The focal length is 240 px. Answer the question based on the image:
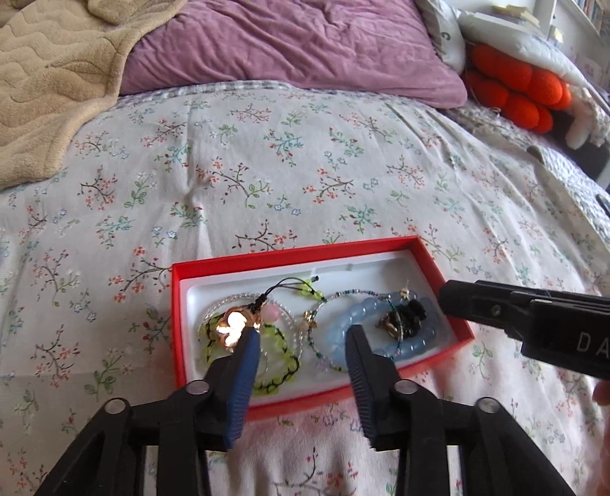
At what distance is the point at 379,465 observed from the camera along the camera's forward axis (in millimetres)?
143

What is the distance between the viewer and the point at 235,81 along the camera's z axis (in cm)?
41.3

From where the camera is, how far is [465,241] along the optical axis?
285 mm

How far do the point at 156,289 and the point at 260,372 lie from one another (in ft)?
0.382

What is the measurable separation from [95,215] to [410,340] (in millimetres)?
328

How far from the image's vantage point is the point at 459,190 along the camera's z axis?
0.339m

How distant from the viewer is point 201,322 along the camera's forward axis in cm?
15.8

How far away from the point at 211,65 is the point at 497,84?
2.529ft

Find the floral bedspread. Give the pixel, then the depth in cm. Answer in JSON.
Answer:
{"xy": [305, 184], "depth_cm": 30.1}

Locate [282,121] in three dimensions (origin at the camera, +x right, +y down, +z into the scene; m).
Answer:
(-0.030, -0.175, 0.333)

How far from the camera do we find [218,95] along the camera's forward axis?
14.41 inches

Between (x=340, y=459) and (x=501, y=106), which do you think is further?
(x=501, y=106)

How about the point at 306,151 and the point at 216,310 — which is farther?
the point at 306,151

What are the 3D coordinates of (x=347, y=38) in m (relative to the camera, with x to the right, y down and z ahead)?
(0.090, -0.468, 0.464)

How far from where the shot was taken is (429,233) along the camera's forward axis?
0.928ft

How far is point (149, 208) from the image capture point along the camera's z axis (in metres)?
0.262

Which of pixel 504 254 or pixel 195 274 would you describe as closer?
pixel 195 274

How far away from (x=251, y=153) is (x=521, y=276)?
0.351m
